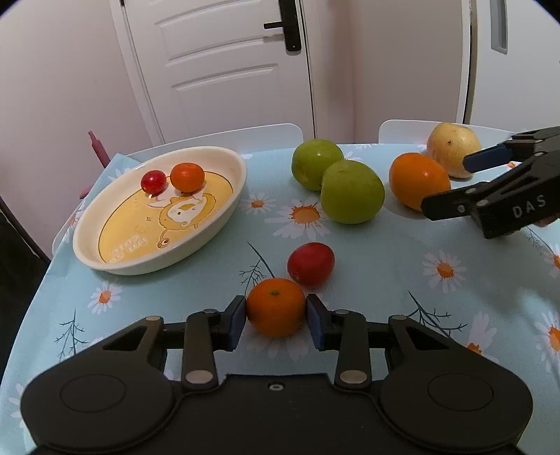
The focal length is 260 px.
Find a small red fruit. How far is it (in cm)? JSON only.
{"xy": [312, 261], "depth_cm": 16.9}
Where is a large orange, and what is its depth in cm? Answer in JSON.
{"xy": [277, 300], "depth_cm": 13.8}
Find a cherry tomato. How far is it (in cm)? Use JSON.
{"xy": [154, 180], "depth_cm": 28.1}
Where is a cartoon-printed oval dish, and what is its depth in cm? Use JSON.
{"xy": [129, 231], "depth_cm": 25.0}
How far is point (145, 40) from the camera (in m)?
0.801
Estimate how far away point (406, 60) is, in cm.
46.0
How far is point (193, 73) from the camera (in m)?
0.955
